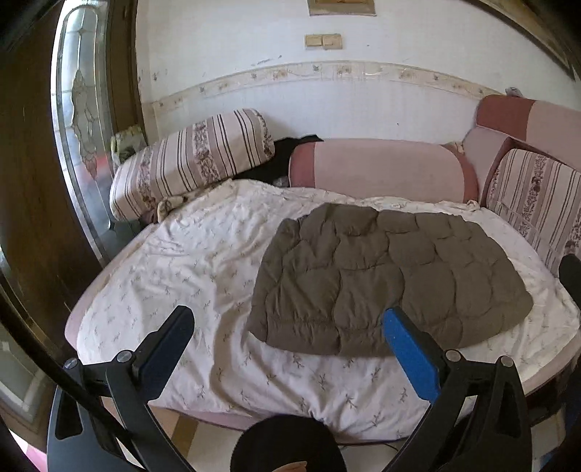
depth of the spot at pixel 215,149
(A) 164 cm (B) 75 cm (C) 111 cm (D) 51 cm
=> (B)
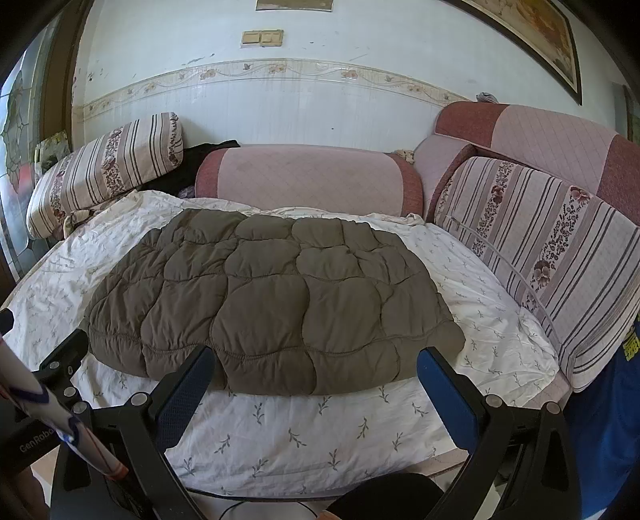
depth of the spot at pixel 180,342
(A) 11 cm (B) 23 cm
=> (B)
